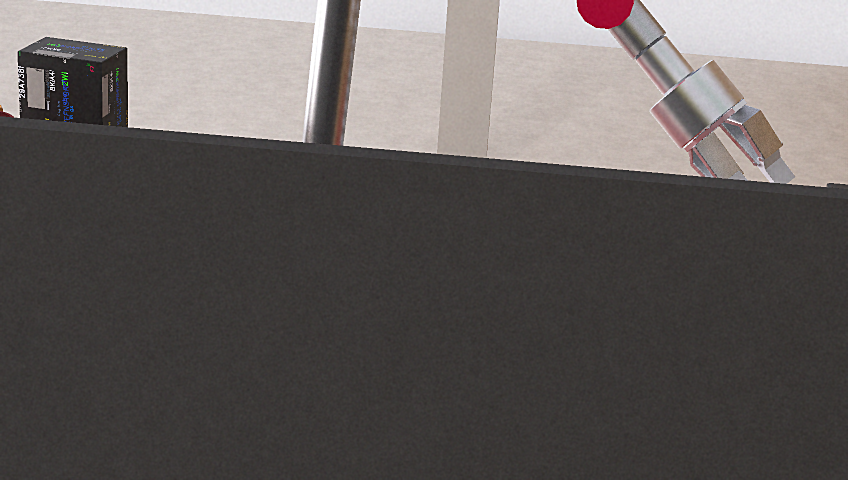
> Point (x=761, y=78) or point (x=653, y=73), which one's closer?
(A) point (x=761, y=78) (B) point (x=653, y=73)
(B)
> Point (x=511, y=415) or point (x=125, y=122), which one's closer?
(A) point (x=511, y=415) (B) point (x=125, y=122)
(A)
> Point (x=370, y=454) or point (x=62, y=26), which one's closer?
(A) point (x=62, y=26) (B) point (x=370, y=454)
(B)
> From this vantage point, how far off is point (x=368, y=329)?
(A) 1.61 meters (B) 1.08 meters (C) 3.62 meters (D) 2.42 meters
(B)
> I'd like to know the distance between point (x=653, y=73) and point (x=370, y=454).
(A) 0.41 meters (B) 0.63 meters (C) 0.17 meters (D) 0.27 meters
(B)
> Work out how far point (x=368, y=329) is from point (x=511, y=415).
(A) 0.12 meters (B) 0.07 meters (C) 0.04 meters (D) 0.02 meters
(A)
